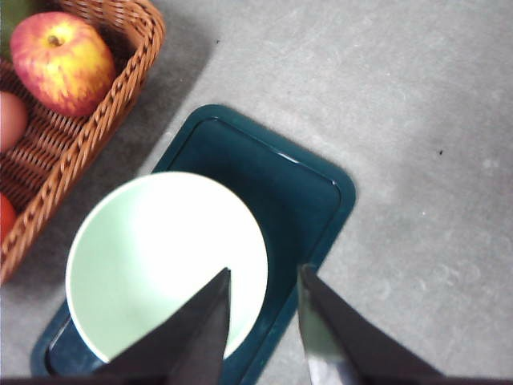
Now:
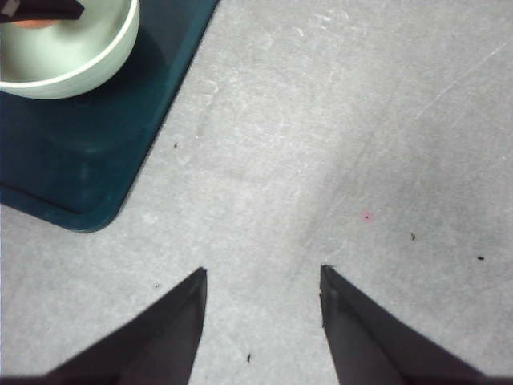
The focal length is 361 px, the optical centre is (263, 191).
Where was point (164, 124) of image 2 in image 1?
[265, 372]
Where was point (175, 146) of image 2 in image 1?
out of view
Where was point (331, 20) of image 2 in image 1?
[460, 276]
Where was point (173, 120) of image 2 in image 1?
[274, 369]
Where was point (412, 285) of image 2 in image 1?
out of view
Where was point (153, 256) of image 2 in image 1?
out of view
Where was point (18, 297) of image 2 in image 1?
out of view
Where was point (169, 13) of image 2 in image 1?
[286, 244]
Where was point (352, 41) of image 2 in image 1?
[480, 306]
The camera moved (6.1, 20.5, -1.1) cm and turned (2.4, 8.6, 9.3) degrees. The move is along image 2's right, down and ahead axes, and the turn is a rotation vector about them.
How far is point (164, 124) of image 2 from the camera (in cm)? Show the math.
Same point in image 1: (265, 372)
Lens distortion: small
With the camera's turn undone = (265, 372) rotated by (-2.4, -8.6, -9.3) degrees = (242, 394)
Parallax in y = 394 - 124 = 270 px
Pixels from centre = 394 - 191 = 203 px
Depth = (focal length * move down - pixels from centre * move ahead) / parallax = (361 * 20.5 - 203 * (-1.1)) / 270 = (7400.5 - (-223.3)) / 270 = 7623.8 / 270 = 28.2 cm
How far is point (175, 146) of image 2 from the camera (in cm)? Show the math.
Same point in image 1: out of view, so can't triangulate
Depth ≈ 28.3 cm
